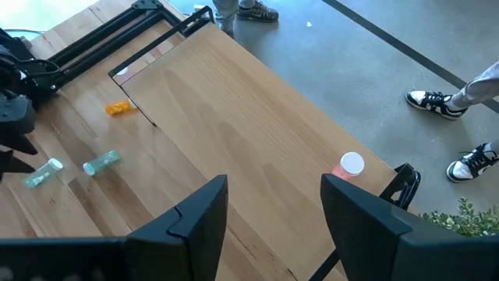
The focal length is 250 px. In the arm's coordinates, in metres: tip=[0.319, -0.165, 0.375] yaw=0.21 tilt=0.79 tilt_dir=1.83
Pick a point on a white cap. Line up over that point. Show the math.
White cap: pixel (352, 161)
Where the gripper would land: (271, 230)
Gap right in the picture ≈ 0.095 m
Gap up in the picture ≈ 0.071 m
Picture right, in the arm's axes = (cos(yaw), sin(yaw)) = (cos(0.21), sin(0.21)) = (0.978, 0.208)
Picture up, in the arm's axes = (-sin(yaw), cos(yaw)) = (-0.208, 0.978)
Move = gap right × picture right + gap up × picture up = 0.095 × (0.978, 0.208) + 0.071 × (-0.208, 0.978) = (0.078, 0.089) m
New position = tip + move = (0.319, -0.165) + (0.078, 0.089) = (0.397, -0.076) m
Length of the move = √(0.078² + 0.089²) = 0.118 m
Lined up before the move (within 0.02 m)? 0.118 ≥ 0.02, so no
